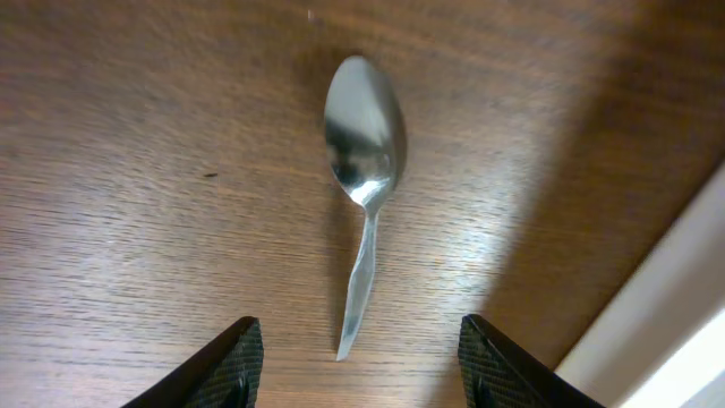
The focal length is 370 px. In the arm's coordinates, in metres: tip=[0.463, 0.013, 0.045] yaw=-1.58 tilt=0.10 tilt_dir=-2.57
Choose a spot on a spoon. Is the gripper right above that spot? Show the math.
Spoon: at (364, 117)
Spot straight below the gripper: (354, 228)
Gap right in the picture ≈ 0.003 m
Gap up in the picture ≈ 0.045 m
Picture right, in the arm's axes = (cos(yaw), sin(yaw)) = (cos(-1.58), sin(-1.58)) = (-0.009, -1.000)
Picture up, in the arm's axes = (-sin(yaw), cos(yaw)) = (1.000, -0.009)
Move = gap right × picture right + gap up × picture up = 0.003 × (-0.009, -1.000) + 0.045 × (1.000, -0.009) = (0.045, -0.003) m
Goal = tip + move = (0.463, 0.013) + (0.045, -0.003) = (0.508, 0.010) m
Distance to move = √(0.045² + (-0.003)²) = 0.045 m
Lined up (within 0.02 m)? 0.045 ≥ 0.02, so no
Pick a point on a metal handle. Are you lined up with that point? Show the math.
Metal handle: at (364, 270)
Spot straight below the gripper: (354, 228)
Gap right in the picture ≈ 0.003 m
Gap up in the picture ≈ -0.021 m
Picture right, in the arm's axes = (cos(yaw), sin(yaw)) = (cos(-1.58), sin(-1.58)) = (-0.009, -1.000)
Picture up, in the arm's axes = (-sin(yaw), cos(yaw)) = (1.000, -0.009)
Move = gap right × picture right + gap up × picture up = 0.003 × (-0.009, -1.000) + (-0.021) × (1.000, -0.009) = (-0.021, -0.003) m
Goal = tip + move = (0.463, 0.013) + (-0.021, -0.003) = (0.442, 0.010) m
Distance to move = √((-0.021)² + (-0.003)²) = 0.021 m
Lined up (within 0.02 m)? 0.021 ≥ 0.02, so no
